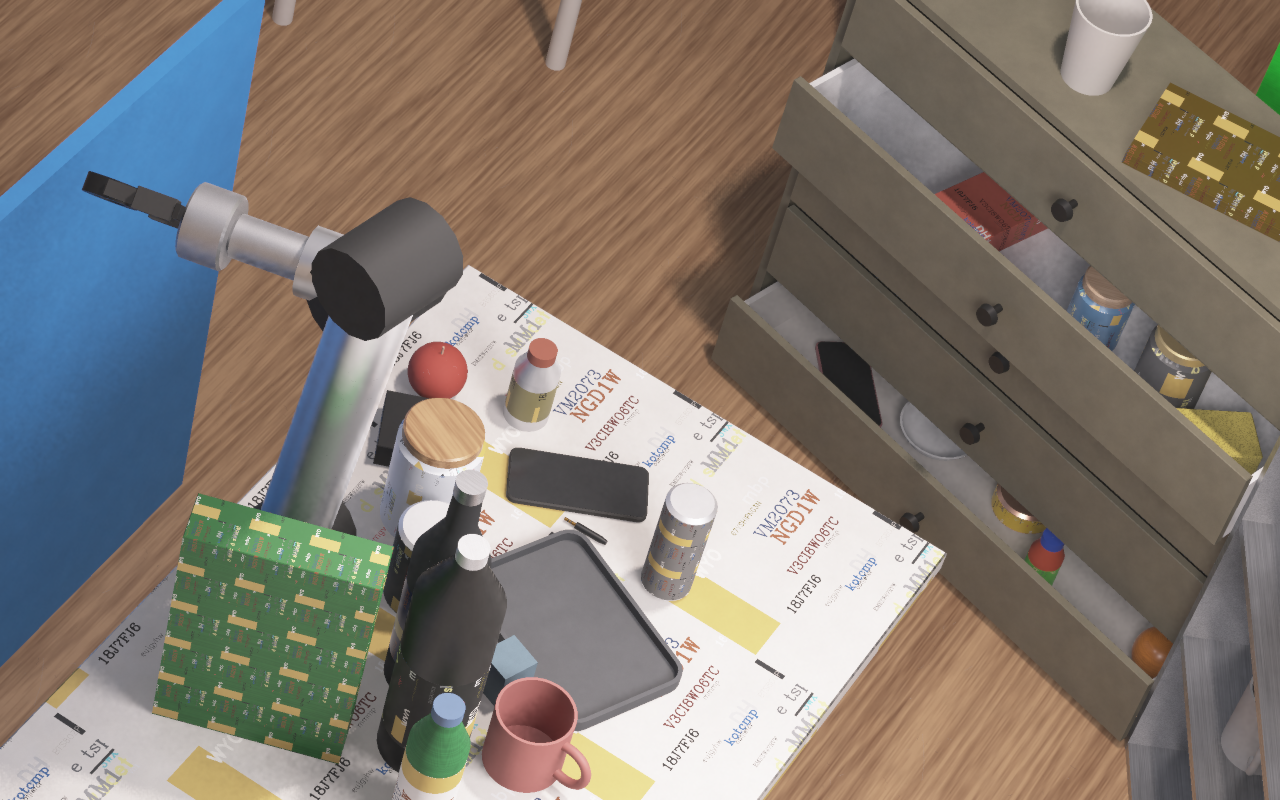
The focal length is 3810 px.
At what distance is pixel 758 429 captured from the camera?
4.898m

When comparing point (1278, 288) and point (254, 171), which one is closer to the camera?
point (1278, 288)

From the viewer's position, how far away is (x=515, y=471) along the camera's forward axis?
3.920 meters

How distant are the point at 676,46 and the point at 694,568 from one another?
1639 mm

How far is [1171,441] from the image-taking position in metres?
4.330

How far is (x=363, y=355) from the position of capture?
3.374m

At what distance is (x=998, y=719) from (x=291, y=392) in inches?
38.26

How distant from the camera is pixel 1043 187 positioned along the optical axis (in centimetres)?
441.6

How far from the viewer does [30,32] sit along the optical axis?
5.097 meters

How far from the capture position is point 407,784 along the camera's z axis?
3.555 metres

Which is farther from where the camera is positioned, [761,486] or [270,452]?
[270,452]

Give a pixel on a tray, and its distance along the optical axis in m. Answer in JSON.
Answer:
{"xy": [583, 627], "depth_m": 3.814}

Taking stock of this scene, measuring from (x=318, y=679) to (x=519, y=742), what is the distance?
205mm

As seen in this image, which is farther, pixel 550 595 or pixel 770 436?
pixel 770 436

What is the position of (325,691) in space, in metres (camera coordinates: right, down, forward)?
(-0.295, 0.273, 3.571)

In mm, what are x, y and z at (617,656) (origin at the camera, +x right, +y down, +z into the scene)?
(-22, 256, 3799)

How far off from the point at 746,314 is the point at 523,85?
57.6 centimetres

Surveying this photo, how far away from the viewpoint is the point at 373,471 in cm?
389.4
